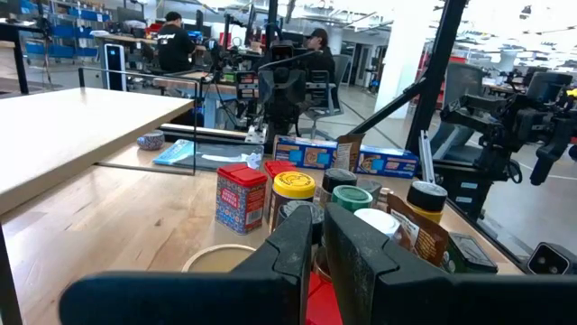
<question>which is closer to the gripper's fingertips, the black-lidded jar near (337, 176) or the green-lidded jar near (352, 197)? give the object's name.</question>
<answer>green-lidded jar</answer>
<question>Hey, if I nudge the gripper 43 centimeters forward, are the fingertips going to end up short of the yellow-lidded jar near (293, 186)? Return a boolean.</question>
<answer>False</answer>
